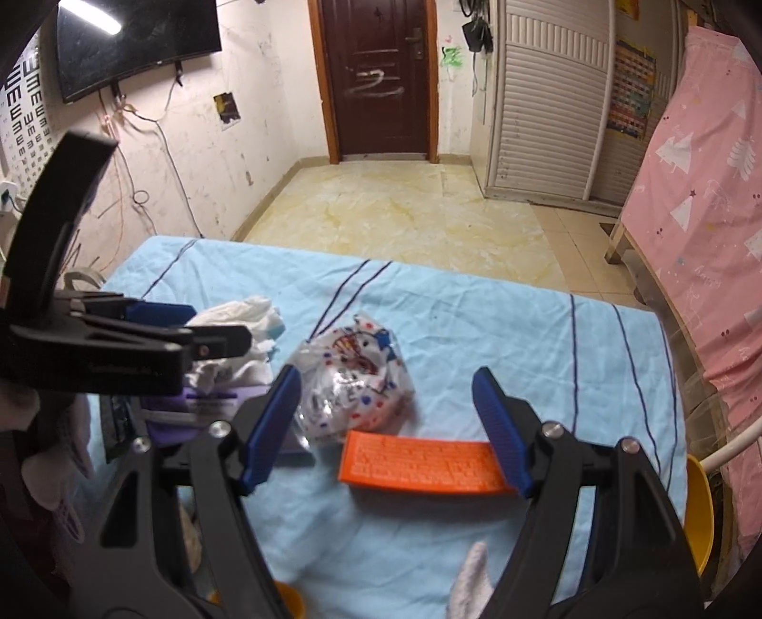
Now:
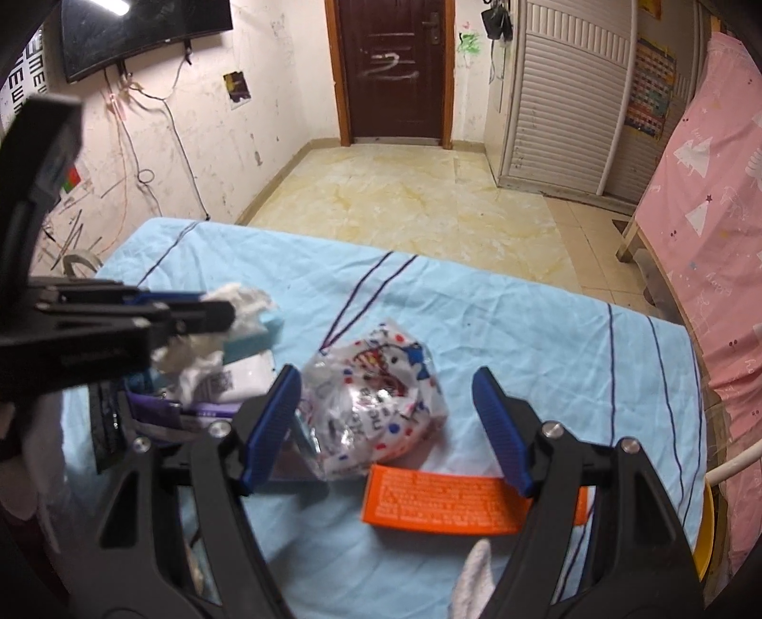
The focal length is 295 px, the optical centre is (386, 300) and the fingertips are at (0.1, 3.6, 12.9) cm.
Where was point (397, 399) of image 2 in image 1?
[369, 376]
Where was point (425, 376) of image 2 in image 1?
[392, 358]
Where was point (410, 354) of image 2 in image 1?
[380, 340]
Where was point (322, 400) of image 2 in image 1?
[308, 383]
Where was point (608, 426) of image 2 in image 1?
[571, 402]
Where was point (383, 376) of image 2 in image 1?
[358, 359]
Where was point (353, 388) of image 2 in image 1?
[332, 368]
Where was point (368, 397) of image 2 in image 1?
[344, 375]
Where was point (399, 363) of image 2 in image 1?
[369, 346]
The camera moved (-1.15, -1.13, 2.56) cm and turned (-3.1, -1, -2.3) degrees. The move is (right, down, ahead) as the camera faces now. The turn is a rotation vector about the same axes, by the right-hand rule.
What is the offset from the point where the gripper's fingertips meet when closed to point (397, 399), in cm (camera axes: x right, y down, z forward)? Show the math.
Same point in image 1: (369, 376)
Lens distortion: small
With the camera's turn undone = (369, 376) rotated by (3.1, 1, 2.3) degrees = (372, 359)
Parallax in y = 359 - 399 = -40 px
Pixels from centre = 359 - 300 = 59 px
Depth = (focal length × move down - pixels from centre × move ahead) / parallax = (295 × (-1.13) - 59 × 2.56) / (-40) = (-333.35 - 151.04) / (-40) = -484.39 / (-40) = 12.1 cm
Right of the camera ≈ 0.5 cm
Down from the camera ≈ 4.3 cm
Offset = (right, down, depth) - fingertips = (0.5, 4.3, 12.1) - (0.1, 3.6, 12.9) = (0.4, 0.7, -0.8) cm
Between the fingers? yes
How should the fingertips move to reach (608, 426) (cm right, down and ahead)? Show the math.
Same point in image 1: (571, 402)
Lens distortion: too large to triangulate
Depth ≈ 11.2 cm
Right of the camera ≈ 11.8 cm
Down from the camera ≈ 6.7 cm
Offset = (right, down, depth) - fingertips = (11.8, 6.7, 11.2) - (0.1, 3.6, 12.9) = (11.7, 3.1, -1.7) cm
Between the fingers? no
